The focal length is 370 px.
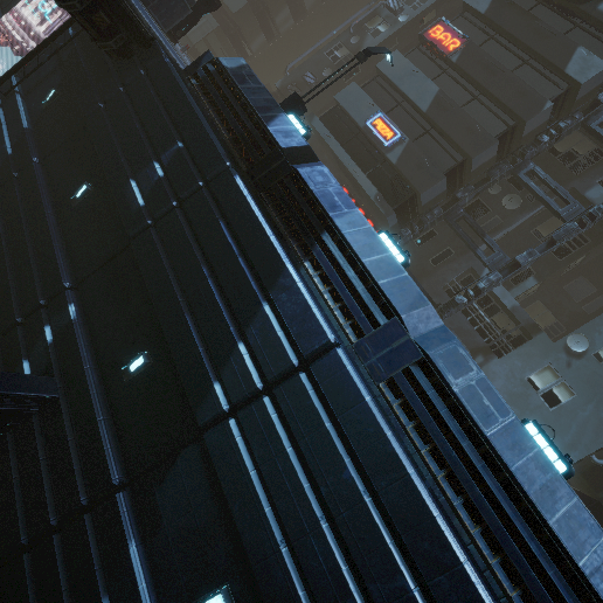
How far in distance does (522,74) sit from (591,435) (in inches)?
706

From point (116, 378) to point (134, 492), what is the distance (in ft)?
9.30

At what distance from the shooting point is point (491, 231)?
19.7m

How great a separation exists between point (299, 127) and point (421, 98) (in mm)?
11412

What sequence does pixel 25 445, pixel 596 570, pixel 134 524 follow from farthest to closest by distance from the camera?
pixel 25 445 → pixel 134 524 → pixel 596 570

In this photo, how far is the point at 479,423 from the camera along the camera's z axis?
6.89 m

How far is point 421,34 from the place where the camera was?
21.5 meters

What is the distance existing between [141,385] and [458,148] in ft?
59.6

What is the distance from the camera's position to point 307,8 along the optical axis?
33962mm

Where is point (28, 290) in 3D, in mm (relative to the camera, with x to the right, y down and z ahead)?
(-8304, -334, 11827)

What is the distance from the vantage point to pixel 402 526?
638cm

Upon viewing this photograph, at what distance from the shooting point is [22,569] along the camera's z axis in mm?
8897

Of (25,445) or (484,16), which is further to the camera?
(484,16)

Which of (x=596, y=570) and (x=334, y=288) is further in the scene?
(x=334, y=288)

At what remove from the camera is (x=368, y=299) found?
27.3ft

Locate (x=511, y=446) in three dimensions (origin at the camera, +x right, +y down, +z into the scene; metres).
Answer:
(3.90, 2.70, 6.74)

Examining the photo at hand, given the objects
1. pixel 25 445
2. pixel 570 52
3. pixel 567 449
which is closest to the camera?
pixel 25 445

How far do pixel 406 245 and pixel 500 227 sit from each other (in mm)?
5020

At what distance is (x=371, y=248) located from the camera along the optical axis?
9.03 m

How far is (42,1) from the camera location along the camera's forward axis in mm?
17568

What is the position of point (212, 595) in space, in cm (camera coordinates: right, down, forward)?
(-170, 566, 725)

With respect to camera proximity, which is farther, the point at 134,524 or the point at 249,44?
the point at 249,44

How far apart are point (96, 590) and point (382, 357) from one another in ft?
25.7
